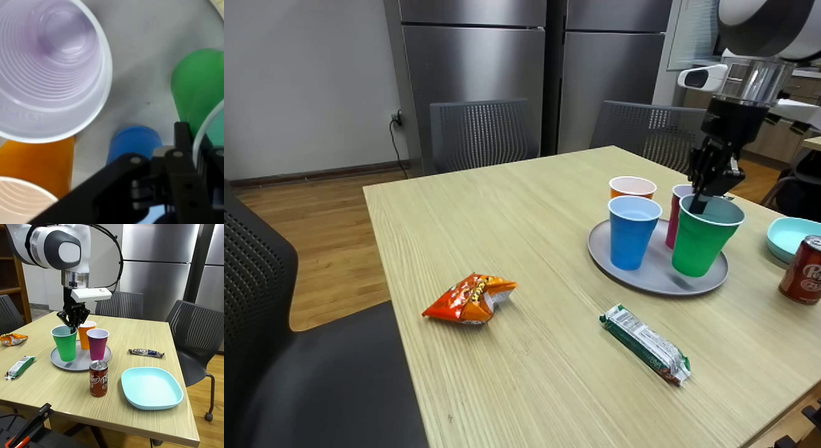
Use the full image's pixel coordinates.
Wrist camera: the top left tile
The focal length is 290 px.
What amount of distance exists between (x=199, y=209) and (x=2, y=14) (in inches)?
6.93

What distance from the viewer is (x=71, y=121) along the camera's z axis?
18.8cm

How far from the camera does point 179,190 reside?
0.094 meters

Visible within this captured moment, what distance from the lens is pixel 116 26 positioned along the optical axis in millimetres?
269

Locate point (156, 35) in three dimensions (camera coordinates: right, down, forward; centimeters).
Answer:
(4.2, -7.1, 27.2)

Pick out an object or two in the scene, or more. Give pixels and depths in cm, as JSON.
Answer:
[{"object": "blue cup", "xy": [133, 143], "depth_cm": 27.9}]

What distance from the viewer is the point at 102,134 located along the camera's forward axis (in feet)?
1.043

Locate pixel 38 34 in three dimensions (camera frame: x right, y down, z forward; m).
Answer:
(-0.066, -0.070, 0.271)

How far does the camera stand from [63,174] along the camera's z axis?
0.242 meters

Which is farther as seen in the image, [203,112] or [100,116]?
[100,116]

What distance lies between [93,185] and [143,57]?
0.194 meters

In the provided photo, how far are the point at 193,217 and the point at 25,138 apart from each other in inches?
4.96

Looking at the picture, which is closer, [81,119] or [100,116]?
[81,119]

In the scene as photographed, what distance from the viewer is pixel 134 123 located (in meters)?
0.311

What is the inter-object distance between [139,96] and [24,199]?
0.147m

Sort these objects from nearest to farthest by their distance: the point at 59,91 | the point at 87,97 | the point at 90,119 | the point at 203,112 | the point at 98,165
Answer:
the point at 203,112 → the point at 90,119 → the point at 87,97 → the point at 59,91 → the point at 98,165

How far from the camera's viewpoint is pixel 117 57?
11.09 inches

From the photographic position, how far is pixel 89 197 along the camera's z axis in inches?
3.97
